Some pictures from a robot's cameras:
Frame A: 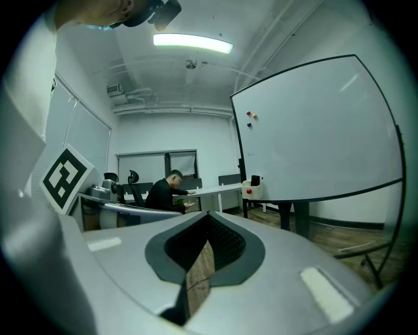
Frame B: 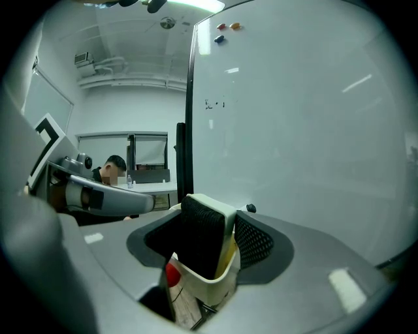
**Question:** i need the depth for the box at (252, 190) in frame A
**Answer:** 1.8 feet

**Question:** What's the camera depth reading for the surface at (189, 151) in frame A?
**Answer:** 8.4 feet

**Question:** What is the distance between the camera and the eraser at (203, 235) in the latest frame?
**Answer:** 0.3 feet

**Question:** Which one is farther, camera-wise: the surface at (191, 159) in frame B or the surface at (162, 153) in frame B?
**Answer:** the surface at (162, 153) in frame B

